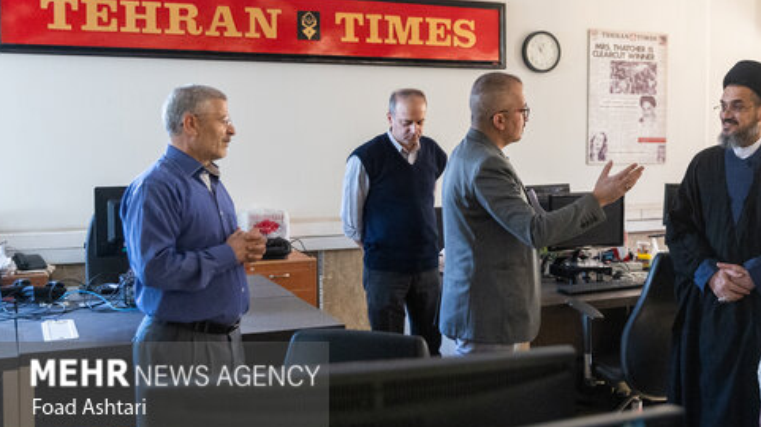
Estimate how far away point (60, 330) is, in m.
2.760
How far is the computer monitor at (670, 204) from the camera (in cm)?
508.6
